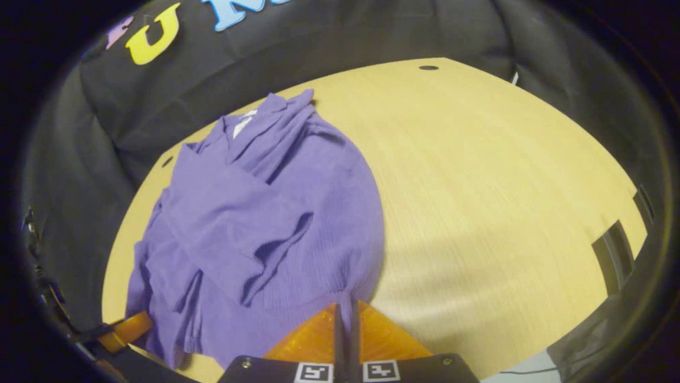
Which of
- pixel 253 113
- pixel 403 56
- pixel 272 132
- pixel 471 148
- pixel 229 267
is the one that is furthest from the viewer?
pixel 403 56

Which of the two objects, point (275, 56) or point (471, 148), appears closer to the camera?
point (471, 148)

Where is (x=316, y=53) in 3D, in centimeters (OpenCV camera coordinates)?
(-7.4, -48.0, 53.4)

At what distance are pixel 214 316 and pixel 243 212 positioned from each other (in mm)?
132

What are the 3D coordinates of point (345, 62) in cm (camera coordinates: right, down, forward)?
(1.3, -45.8, 56.6)

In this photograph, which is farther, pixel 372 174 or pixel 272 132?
pixel 272 132

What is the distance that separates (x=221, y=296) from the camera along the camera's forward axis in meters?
0.166

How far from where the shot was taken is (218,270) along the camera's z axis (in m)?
0.178

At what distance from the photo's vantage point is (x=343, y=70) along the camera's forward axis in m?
0.587

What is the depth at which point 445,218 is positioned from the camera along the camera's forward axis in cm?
17.1

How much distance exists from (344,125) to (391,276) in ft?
0.844

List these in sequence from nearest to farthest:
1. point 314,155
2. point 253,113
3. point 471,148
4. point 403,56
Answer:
point 471,148 → point 314,155 → point 253,113 → point 403,56

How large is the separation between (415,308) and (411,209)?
98 millimetres

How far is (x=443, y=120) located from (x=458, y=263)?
0.228 metres

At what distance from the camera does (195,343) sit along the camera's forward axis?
0.421 feet

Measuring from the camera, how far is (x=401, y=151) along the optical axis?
0.811 ft

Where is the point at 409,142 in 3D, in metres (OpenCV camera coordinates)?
(0.085, -0.071, 0.255)

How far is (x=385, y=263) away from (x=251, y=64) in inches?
28.06

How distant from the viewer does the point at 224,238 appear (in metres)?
0.206

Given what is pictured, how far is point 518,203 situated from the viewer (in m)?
0.156

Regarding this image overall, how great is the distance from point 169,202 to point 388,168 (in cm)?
35.0

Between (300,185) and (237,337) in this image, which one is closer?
(237,337)

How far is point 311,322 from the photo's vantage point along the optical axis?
4.11 inches
